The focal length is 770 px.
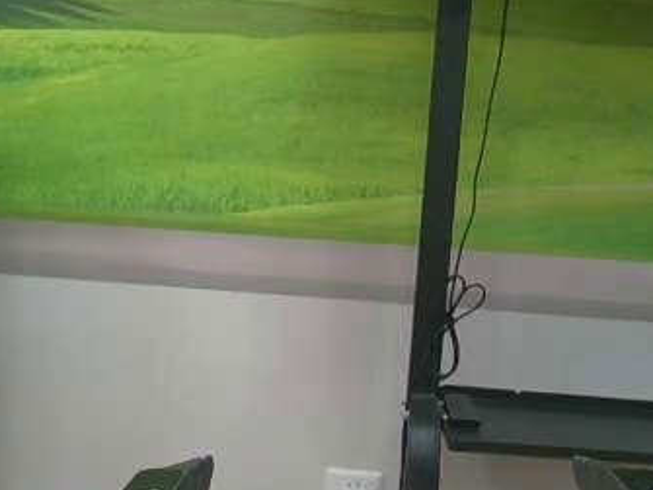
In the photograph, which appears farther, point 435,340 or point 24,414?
point 24,414

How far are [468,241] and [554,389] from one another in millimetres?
254

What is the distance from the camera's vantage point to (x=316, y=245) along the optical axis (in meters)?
1.140

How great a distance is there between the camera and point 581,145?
3.580ft

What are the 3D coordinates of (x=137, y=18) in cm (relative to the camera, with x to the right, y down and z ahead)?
(-27.7, -33.1, 115.8)

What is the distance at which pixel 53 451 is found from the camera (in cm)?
120.0

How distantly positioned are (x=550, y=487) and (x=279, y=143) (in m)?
0.651

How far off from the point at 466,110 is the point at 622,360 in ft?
1.408

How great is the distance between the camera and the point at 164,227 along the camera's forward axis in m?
1.165

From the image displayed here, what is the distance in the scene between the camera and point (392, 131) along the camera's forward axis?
1.121 metres

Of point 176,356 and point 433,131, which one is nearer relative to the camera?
point 433,131

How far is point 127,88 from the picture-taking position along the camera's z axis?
116.4 centimetres

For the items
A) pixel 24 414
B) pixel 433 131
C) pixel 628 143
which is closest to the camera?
pixel 433 131

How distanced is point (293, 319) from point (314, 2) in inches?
18.14

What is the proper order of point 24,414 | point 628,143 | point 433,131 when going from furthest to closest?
1. point 24,414
2. point 628,143
3. point 433,131

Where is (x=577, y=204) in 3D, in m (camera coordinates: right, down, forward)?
(0.362, -0.059, 1.095)

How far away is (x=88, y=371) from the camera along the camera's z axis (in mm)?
1188

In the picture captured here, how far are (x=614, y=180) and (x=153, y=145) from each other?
67.7 centimetres

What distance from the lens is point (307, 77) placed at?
3.716 ft

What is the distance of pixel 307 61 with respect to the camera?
113.2 cm

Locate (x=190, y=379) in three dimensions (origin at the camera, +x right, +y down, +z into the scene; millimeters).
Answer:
(-209, 207, 1170)

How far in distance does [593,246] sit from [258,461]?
0.596m

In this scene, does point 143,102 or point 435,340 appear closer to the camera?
point 435,340
